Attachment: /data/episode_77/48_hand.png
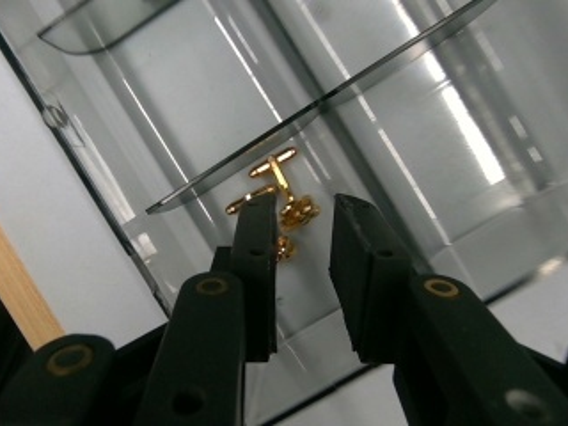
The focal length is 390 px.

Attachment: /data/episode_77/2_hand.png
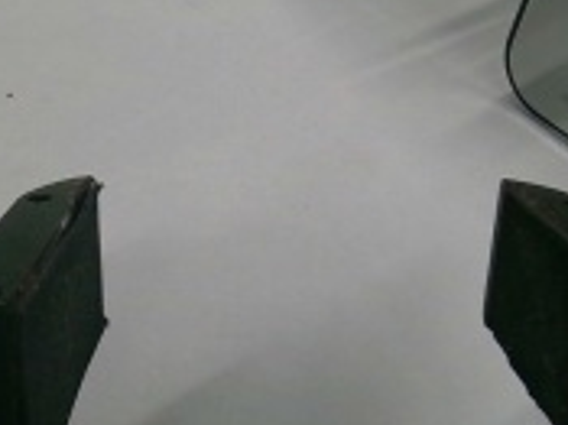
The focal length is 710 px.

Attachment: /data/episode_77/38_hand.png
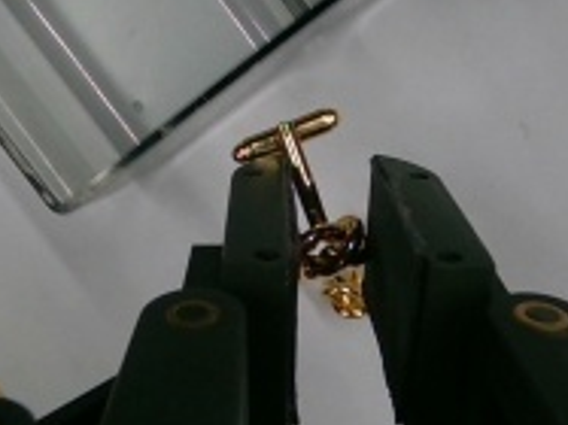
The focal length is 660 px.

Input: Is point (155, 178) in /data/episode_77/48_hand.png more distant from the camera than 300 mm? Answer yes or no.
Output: No
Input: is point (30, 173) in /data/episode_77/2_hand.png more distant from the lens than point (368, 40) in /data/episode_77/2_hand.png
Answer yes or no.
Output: No
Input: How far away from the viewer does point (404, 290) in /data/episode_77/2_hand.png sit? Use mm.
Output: 141 mm
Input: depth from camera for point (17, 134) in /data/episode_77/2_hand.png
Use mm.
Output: 155 mm
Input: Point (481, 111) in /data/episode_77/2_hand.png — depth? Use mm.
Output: 177 mm
